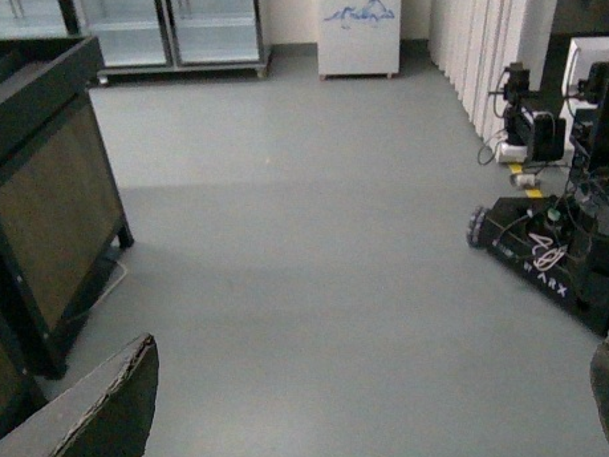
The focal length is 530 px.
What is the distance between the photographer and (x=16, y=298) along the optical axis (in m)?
1.086

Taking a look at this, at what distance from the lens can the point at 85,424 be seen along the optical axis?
7.6 cm

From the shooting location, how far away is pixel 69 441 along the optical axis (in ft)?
0.237

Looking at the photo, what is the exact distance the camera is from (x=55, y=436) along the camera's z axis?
0.072 m

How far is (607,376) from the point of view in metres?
0.093

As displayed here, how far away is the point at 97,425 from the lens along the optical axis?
7.9cm

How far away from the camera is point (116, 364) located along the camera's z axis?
88mm

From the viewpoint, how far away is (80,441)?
0.075m

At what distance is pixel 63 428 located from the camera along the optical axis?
0.074 meters
